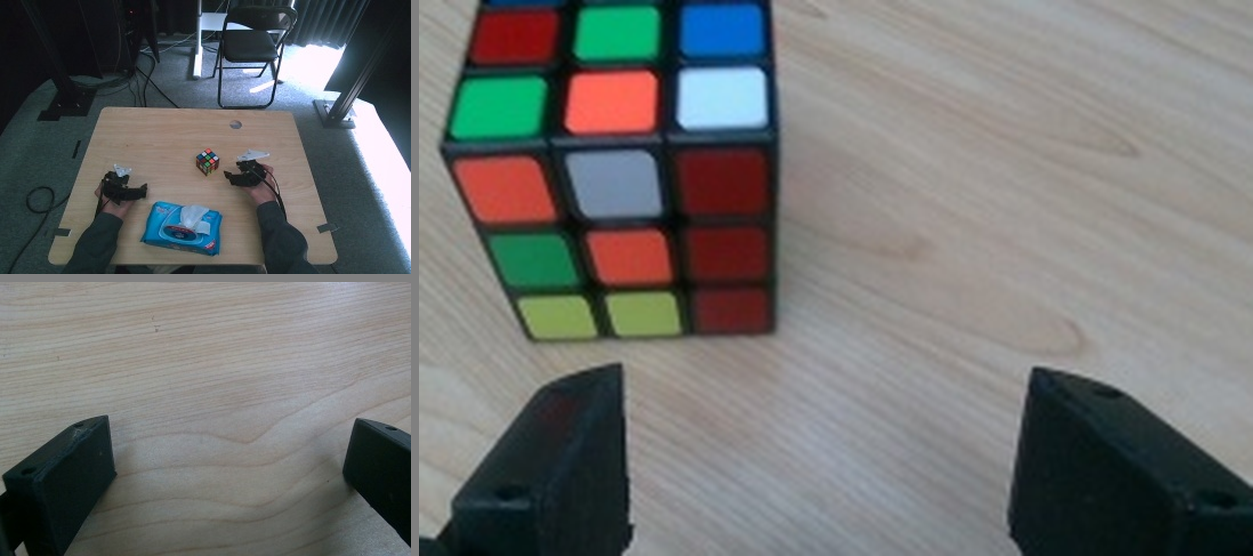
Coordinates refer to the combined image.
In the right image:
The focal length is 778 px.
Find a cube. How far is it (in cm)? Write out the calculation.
Location: (617, 155)
Opposite edges: (441, 153), (776, 153)
Apparent span = 776 - 441 = 335 px
Physical span ≈ 5.5 cm
Depth = focal length × physical span / apparent span = 778 × 5.5 / 335 = 12.8 cm
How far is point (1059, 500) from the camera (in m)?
0.089
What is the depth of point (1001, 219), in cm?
18.8
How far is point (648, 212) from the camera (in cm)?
13.7
